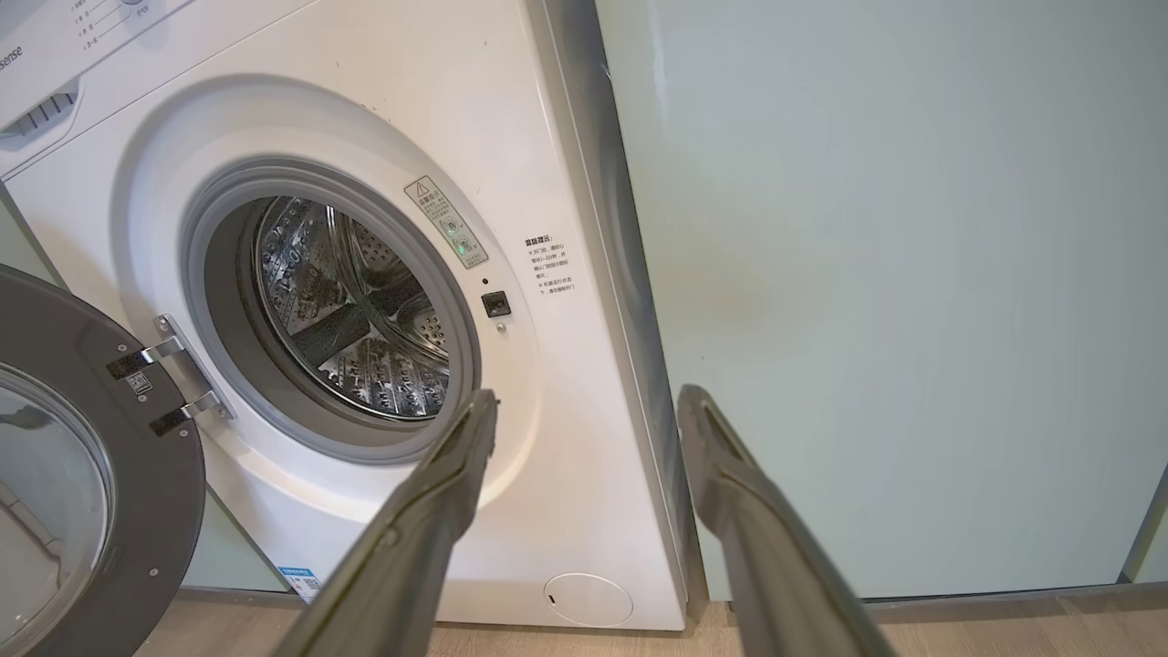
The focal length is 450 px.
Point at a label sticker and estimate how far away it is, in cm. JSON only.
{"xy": [423, 190], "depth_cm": 36.3}
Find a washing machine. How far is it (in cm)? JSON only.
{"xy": [314, 176], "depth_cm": 37.0}
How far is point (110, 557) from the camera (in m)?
0.423
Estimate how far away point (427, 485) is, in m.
0.076
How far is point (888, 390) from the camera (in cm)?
36.4
